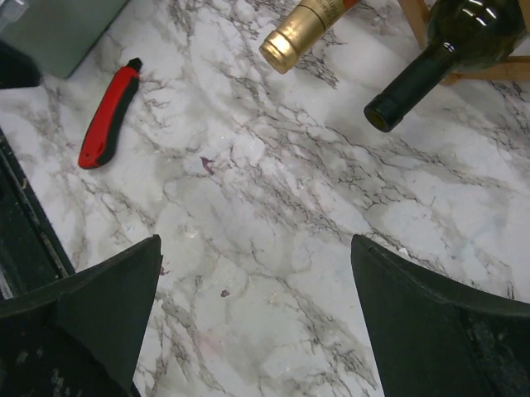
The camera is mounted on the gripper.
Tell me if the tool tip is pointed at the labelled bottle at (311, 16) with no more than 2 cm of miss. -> no
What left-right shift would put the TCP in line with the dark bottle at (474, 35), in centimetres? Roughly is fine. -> Close to 16 cm to the right.
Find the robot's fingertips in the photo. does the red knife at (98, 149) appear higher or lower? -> In the photo, the red knife at (98, 149) appears higher than the robot's fingertips.
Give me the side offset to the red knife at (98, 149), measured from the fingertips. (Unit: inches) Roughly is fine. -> Close to 8 in to the left.
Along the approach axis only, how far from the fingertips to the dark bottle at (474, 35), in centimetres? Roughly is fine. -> About 17 cm.
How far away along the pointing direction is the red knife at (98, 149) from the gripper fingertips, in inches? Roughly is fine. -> 9 in forward.
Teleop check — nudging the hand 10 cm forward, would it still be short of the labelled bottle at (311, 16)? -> yes
